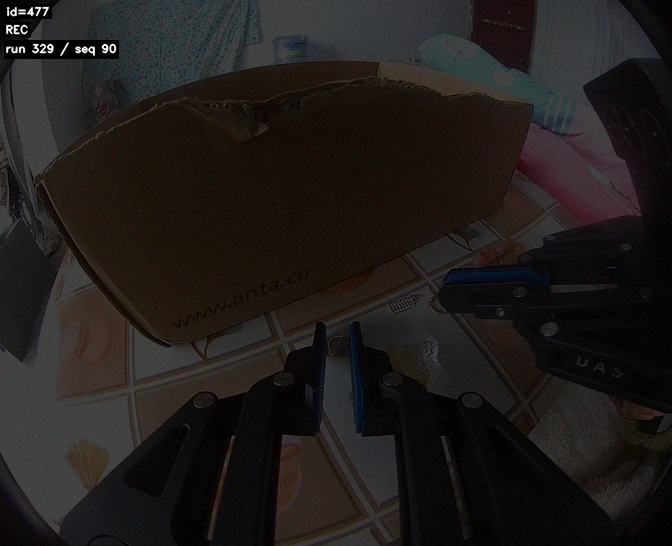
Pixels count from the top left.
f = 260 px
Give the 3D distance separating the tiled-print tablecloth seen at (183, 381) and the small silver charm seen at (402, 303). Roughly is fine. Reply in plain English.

Looks like 5 inches.

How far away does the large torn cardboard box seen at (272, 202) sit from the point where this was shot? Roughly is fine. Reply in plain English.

4 inches, roughly.

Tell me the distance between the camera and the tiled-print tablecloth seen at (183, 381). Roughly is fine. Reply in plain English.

The depth is 4 inches.

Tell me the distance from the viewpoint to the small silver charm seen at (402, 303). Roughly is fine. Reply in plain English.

Roughly 6 inches from the viewpoint.

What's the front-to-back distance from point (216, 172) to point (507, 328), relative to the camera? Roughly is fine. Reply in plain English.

Something like 2 inches.

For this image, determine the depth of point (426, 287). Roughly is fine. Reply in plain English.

Close to 6 inches.

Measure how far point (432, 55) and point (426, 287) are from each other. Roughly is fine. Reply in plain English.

I get 33 inches.

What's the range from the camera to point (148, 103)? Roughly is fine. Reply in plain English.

The depth is 7 inches.

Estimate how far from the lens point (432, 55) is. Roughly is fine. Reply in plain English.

22 inches.

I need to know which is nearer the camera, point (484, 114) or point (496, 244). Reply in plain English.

I'd say point (484, 114).

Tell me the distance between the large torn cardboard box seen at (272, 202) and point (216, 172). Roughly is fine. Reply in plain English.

It comes to 1 inch.

